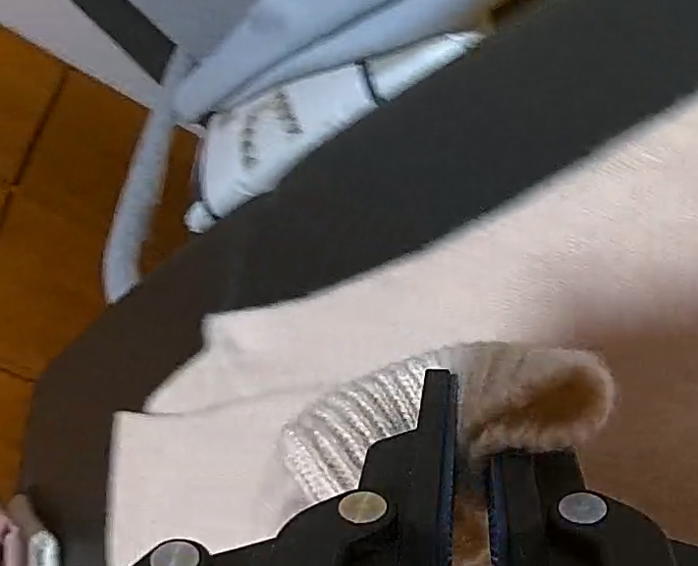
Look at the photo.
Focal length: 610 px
The z-distance from the camera to the surface at column 535, row 89 is 0.228 m.
Seen from the camera, the surface at column 546, row 33 lies at a depth of 0.234 m.
In camera coordinates, the surface at column 173, row 115 has a depth of 0.927 m.
The distance separating the surface at column 546, row 33 and the surface at column 561, row 327 is roughly 0.142 m.
The straight-line distance between the surface at column 297, row 559 and the surface at column 74, row 55 is 1.600 m.
